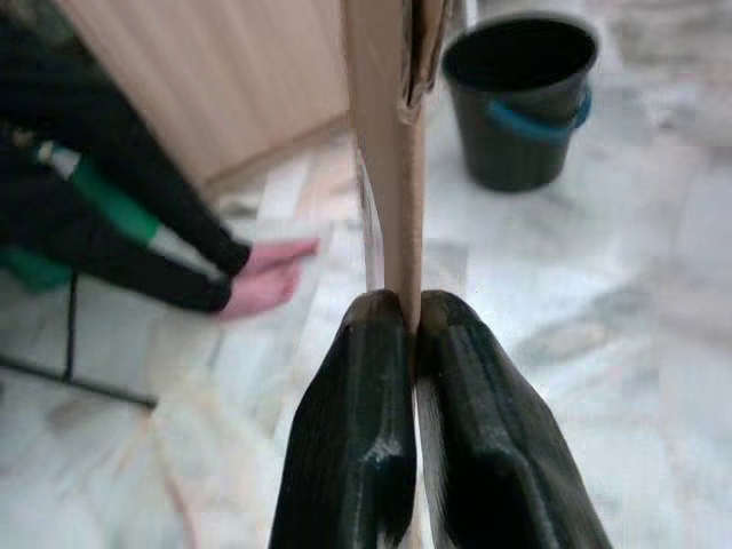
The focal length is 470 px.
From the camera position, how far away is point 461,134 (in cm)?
100.8

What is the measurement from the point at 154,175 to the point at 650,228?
3.194 ft

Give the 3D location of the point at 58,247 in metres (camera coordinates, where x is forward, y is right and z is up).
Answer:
(0.816, -0.543, 0.039)

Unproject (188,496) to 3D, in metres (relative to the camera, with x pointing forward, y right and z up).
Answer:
(0.853, -0.331, -0.418)

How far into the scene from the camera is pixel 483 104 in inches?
34.14

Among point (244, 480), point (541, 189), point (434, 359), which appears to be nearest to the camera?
point (434, 359)

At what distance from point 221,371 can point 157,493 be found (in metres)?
0.251

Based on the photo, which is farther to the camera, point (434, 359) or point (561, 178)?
point (561, 178)

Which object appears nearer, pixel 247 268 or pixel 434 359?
pixel 434 359

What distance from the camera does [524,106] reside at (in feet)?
2.783

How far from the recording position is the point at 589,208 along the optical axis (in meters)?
0.983

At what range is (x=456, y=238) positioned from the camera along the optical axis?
3.365 ft

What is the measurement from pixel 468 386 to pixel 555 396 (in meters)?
0.811

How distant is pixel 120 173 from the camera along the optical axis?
864 mm

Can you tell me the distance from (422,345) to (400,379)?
0.014 m

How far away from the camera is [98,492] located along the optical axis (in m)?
0.898

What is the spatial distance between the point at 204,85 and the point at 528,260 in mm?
825

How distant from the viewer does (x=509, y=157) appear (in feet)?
3.122

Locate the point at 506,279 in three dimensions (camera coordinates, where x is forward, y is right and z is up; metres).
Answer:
(0.931, 0.276, -0.019)

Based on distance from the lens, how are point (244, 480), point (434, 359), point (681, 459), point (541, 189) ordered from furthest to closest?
point (541, 189)
point (244, 480)
point (681, 459)
point (434, 359)

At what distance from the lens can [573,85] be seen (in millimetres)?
840

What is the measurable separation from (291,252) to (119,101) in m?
0.449

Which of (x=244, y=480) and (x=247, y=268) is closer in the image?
(x=244, y=480)
